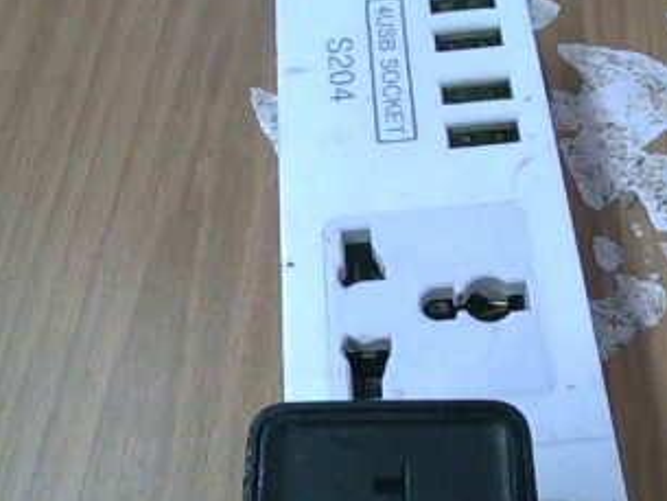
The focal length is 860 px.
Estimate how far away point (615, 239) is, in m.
0.173
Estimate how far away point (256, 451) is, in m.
0.076
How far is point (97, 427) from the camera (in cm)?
16.2
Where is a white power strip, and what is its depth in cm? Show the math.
Position in the image: (429, 246)
Edge pixels: (282, 311), (577, 254)
Size in pixels = √((577 − 282)² + (311 − 254)²) = 300 px
Real size ≈ 4.8 cm
Depth = focal length × real size / size in pixels = 860 × 4.8 / 300 = 13.8 cm
